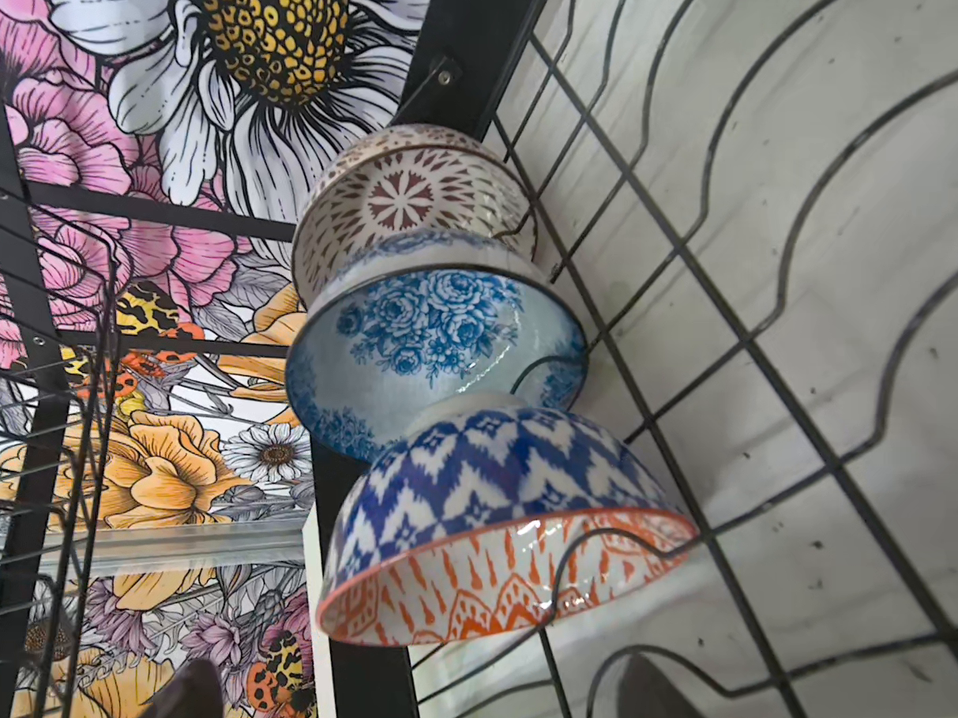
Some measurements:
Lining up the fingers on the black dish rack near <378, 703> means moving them 2.0 cm left and 21.3 cm down.
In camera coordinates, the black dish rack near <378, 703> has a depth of 31.7 cm.
